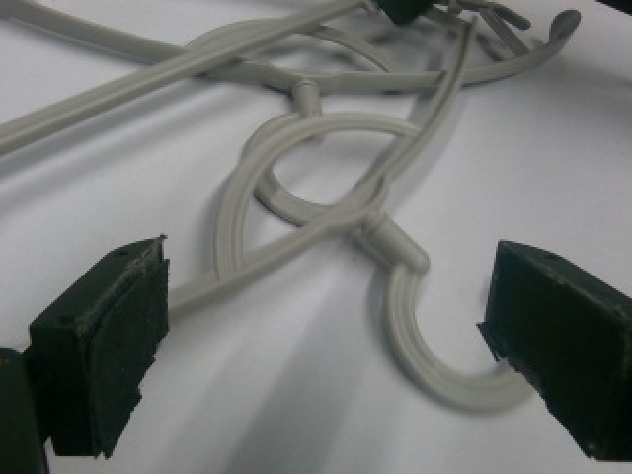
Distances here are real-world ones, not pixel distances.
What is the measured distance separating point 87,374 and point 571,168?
0.848ft

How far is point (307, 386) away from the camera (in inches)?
5.39

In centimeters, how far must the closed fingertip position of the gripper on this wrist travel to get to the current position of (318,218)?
6.4

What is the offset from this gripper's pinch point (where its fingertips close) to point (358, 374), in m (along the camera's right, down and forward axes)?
(0.011, 0.039, 0.031)

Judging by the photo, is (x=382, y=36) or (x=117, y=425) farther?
(x=382, y=36)

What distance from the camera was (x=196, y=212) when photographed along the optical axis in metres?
0.166

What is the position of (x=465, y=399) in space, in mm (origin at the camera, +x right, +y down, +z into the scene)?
(50, 55, 148)

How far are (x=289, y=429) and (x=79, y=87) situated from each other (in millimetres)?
176

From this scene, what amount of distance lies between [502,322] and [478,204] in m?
0.125

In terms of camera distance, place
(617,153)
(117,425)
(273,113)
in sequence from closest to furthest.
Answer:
1. (117,425)
2. (273,113)
3. (617,153)

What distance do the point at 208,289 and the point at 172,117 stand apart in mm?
92

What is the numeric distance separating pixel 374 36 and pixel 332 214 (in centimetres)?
16.2

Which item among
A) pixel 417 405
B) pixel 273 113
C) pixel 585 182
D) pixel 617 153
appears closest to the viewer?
pixel 417 405

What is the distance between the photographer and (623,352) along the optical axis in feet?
0.224

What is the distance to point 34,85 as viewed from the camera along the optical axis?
0.186 m

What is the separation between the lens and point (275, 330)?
14.5 centimetres

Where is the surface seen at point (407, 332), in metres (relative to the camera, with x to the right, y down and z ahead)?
(0.033, 0.034, 0.156)

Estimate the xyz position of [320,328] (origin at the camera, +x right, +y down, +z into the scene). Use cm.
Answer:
(0.2, 3.2, 15.0)

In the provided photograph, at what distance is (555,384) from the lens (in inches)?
3.18

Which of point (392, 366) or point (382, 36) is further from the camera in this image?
point (382, 36)

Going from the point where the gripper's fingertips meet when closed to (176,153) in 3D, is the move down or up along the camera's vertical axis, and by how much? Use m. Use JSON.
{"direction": "up", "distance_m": 0.043}

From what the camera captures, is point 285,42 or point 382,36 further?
point 382,36

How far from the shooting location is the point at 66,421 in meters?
0.064

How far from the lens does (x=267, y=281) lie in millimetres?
156

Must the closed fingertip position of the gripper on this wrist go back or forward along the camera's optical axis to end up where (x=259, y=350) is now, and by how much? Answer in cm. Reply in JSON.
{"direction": "forward", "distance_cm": 2.7}

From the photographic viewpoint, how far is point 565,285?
0.260 feet

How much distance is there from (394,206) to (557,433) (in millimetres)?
103
